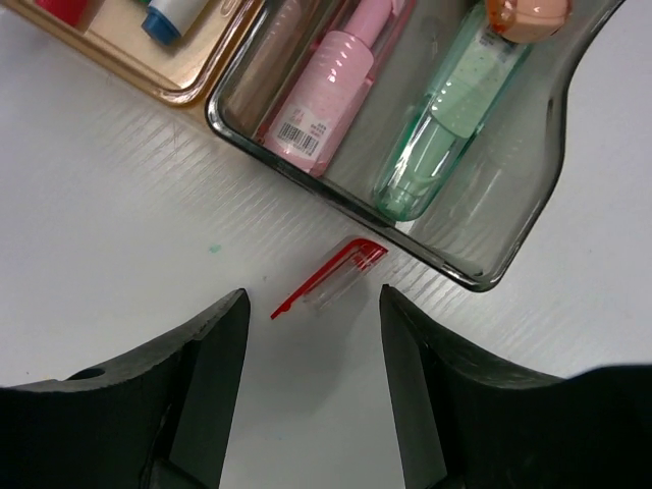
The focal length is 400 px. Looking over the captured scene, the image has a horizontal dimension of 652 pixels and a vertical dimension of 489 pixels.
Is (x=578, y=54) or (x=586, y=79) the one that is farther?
(x=586, y=79)

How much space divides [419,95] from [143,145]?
0.10 meters

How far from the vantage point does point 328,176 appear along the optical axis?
0.15 metres

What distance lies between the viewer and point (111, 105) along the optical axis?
145 mm

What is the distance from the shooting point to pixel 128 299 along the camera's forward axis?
0.501 ft

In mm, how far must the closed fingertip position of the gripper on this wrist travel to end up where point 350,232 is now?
31

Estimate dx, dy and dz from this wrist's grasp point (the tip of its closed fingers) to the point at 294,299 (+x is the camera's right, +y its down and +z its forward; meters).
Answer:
(-0.008, 0.001, 0.011)

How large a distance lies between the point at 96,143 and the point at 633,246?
0.23m

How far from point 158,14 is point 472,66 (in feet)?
0.34

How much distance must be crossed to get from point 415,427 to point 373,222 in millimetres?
50

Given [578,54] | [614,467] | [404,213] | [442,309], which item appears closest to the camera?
[614,467]

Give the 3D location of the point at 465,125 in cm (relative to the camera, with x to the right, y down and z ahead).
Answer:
(4.8, -4.3, 14.1)

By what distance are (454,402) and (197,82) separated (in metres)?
0.13

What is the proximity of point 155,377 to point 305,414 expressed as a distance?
10.6cm

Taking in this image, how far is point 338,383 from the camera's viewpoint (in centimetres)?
16.7

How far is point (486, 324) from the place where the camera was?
0.568 ft

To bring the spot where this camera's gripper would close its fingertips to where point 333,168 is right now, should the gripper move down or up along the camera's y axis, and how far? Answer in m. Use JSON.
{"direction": "up", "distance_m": 0.049}

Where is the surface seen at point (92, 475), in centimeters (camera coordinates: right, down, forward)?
(-3.5, 3.3, 5.8)

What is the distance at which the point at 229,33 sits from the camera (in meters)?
0.14

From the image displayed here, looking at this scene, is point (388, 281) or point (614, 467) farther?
point (388, 281)

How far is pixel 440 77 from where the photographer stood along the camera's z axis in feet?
0.46

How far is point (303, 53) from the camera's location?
0.13 meters

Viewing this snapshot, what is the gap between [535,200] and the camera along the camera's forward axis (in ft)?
0.32

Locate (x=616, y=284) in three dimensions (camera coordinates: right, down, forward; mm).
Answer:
(130, 17, 179)

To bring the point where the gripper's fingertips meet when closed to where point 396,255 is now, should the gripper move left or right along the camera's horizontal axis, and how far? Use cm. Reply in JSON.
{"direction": "right", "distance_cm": 3.3}

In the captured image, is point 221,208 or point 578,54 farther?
point 221,208

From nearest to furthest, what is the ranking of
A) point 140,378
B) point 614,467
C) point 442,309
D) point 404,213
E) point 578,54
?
point 614,467 < point 140,378 < point 578,54 < point 404,213 < point 442,309
